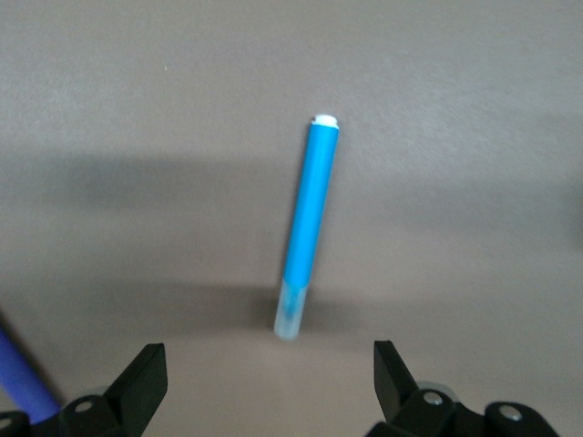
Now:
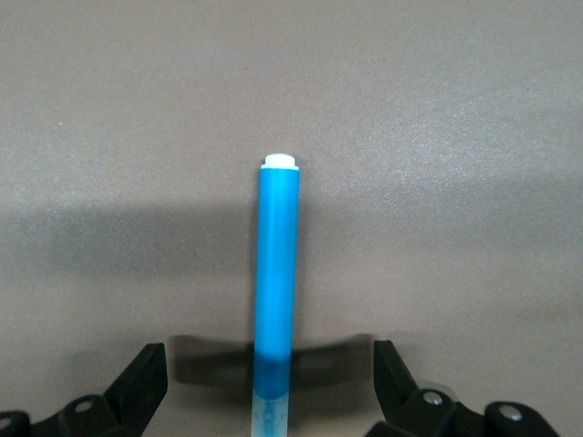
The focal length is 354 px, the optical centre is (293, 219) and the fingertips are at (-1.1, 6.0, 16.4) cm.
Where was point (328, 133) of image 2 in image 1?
[362, 105]
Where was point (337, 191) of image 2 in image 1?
[362, 149]
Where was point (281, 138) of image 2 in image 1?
[327, 104]
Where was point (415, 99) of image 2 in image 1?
[428, 89]
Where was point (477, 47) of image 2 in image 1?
[478, 55]
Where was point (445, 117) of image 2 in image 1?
[447, 106]
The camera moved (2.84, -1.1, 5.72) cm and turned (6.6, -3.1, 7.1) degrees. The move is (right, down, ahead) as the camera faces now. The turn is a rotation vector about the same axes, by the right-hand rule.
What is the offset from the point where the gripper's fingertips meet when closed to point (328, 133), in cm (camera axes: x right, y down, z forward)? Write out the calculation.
Same point in image 1: (362, 105)
Lens distortion: small
Corrected for the turn = (362, 105) rotated by (-6.6, 3.1, -7.1) degrees = (368, 139)
Disparity in x = 368 - 328 = 40 px
Pixels from centre = 368 - 293 = 75 px
Depth = (focal length × move right - pixels from centre × move ahead) / disparity = (354 × 2.84 - 75 × 5.72) / 40 = (1005.36 - 429) / 40 = 576.36 / 40 = 14.4 cm
Right of the camera = (x - centre x) × depth / focal length = (328 - 293) × 14.4 / 354 = 1.4 cm
Down from the camera = (y - centre y) × depth / focal length = (133 - 219) × 14.4 / 354 = -3.5 cm
Offset = (right, down, depth) - fingertips = (1.4, -3.5, 14.4) - (-1.1, 6.0, 16.4) = (2.5, -9.5, -2.0) cm
Is that point where the fingertips would close? no
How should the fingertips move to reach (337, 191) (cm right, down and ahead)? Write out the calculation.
Same point in image 1: (362, 149)
Lens distortion: small
Corrected for the turn = (362, 149) rotated by (-6.6, 3.1, -7.1) degrees = (374, 181)
Disparity in x = 374 - 337 = 37 px
Pixels from centre = 374 - 293 = 81 px
Depth = (focal length × move right - pixels from centre × move ahead) / disparity = (354 × 2.84 - 81 × 5.72) / 37 = (1005.36 - 463.32) / 37 = 542.04 / 37 = 14.6 cm
Right of the camera = (x - centre x) × depth / focal length = (337 - 293) × 14.6 / 354 = 1.8 cm
Down from the camera = (y - centre y) × depth / focal length = (191 - 219) × 14.6 / 354 = -1.2 cm
Offset = (right, down, depth) - fingertips = (1.8, -1.2, 14.6) - (-1.1, 6.0, 16.4) = (2.9, -7.2, -1.8) cm
Is that point where the fingertips would close? no
